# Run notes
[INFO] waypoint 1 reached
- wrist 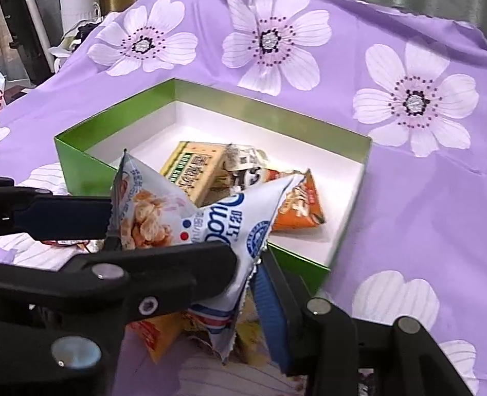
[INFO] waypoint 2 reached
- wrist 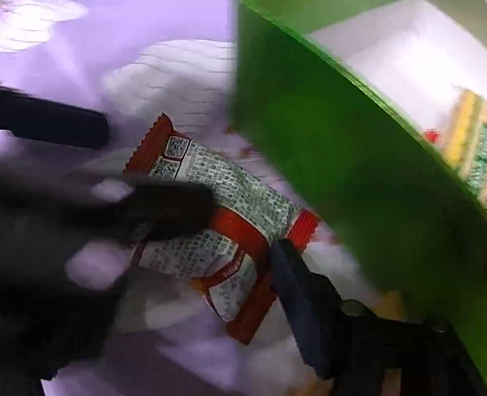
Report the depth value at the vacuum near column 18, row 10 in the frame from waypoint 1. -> Roughly 0.893 m
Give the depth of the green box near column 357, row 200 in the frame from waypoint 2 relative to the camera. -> Roughly 0.106 m
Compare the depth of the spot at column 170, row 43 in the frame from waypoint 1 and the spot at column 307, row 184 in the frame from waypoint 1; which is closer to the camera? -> The spot at column 307, row 184 in the frame from waypoint 1
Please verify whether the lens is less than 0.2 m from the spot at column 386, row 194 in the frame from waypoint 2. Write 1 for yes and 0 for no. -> 1
